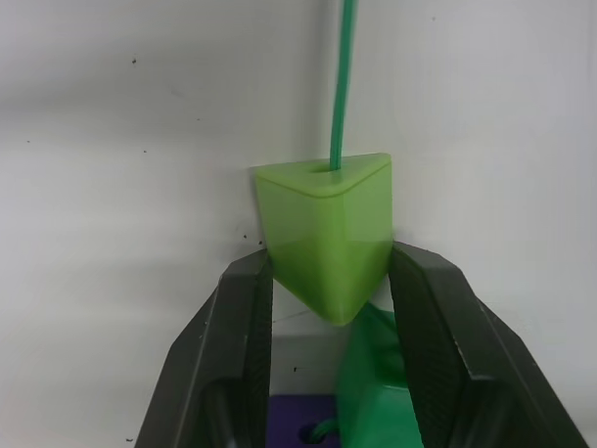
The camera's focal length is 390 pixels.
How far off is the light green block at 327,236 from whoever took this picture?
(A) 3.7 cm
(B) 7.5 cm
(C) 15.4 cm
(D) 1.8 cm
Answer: (B)
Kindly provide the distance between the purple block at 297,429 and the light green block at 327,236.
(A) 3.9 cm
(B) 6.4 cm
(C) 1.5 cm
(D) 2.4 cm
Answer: (B)
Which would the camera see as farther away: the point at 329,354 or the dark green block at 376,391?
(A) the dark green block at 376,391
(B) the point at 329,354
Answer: (B)
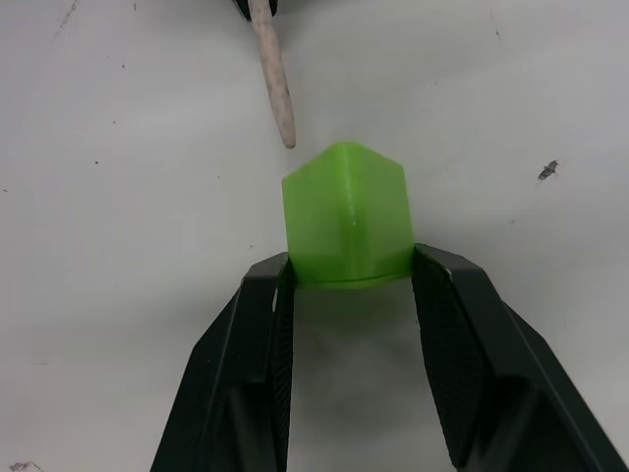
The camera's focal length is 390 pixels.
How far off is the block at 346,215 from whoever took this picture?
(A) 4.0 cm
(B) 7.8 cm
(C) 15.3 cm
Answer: (B)
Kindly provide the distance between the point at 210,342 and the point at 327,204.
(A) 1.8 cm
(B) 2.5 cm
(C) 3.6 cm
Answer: (C)
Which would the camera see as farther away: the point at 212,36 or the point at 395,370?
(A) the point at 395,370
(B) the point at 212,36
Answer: (B)
